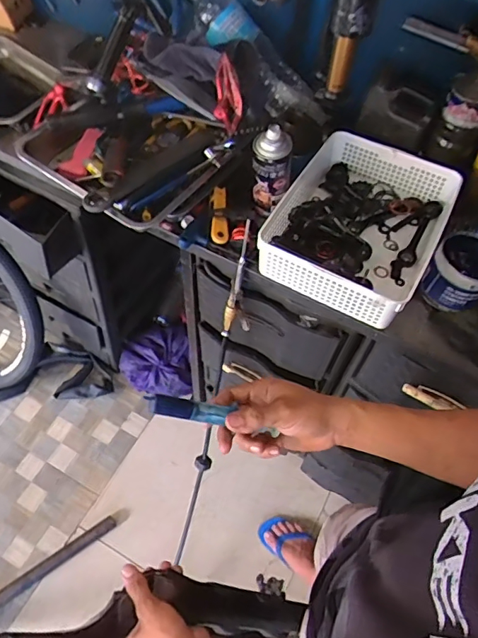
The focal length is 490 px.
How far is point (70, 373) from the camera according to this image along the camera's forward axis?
1.63 meters

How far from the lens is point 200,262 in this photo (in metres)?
0.91

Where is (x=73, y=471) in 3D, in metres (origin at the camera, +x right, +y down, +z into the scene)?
(-0.505, 0.466, 1.487)

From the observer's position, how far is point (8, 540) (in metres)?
1.38

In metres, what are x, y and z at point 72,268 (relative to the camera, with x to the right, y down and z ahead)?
(-0.426, -0.129, 1.243)

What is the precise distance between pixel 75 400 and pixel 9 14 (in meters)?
1.07

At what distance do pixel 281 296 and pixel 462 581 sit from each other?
0.57 m

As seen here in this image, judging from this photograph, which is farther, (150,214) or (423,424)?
(150,214)

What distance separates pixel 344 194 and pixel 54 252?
74.3 centimetres

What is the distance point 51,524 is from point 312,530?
0.76m

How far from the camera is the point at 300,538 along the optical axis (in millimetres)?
1371

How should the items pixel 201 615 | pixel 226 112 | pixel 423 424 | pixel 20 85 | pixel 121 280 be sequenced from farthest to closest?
pixel 121 280 → pixel 20 85 → pixel 226 112 → pixel 201 615 → pixel 423 424

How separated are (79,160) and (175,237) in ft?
0.69

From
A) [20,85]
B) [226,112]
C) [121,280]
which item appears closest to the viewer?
[226,112]

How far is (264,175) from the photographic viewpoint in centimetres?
80.3

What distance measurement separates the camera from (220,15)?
914 millimetres

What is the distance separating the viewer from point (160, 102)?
33.93 inches

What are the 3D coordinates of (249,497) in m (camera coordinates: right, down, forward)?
(0.033, 0.530, 1.444)

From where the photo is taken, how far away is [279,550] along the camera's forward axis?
1357 mm

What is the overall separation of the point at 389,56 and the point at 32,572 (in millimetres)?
1496

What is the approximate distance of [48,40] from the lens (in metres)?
1.13

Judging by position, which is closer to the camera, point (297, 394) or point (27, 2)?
point (297, 394)

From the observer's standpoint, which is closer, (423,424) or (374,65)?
(423,424)
